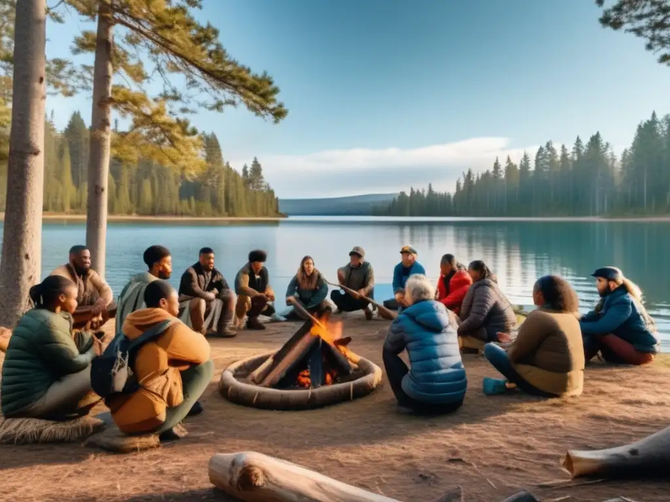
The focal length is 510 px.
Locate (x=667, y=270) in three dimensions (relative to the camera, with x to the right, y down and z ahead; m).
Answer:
(19.46, 1.17, 29.83)

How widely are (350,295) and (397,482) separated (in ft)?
25.3

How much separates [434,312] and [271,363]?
88.9 inches

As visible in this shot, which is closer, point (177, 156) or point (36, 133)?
point (36, 133)

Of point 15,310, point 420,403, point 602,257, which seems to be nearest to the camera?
point 420,403

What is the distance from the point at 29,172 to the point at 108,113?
9.23ft

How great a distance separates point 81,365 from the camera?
4395 mm

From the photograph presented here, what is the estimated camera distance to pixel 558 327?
508cm

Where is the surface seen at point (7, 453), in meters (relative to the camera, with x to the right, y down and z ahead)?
(-2.59, 1.60, 4.03)

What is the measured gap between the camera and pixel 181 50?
34.4 feet

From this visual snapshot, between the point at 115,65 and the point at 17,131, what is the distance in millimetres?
3680

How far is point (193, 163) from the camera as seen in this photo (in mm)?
11672

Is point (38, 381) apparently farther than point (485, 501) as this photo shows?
Yes

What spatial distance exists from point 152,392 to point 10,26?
13.8m

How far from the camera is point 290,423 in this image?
16.0 feet

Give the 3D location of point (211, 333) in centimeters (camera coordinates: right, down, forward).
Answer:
(-229, 153, 945)

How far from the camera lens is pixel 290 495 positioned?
292 centimetres

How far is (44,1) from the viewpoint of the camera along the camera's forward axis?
8.24 metres

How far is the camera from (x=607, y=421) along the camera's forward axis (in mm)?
4742

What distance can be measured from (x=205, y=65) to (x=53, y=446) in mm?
8548

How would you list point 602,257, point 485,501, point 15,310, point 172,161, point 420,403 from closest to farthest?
point 485,501 < point 420,403 < point 15,310 < point 172,161 < point 602,257

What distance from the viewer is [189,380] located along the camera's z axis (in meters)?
4.30

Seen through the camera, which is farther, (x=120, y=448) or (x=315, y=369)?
(x=315, y=369)
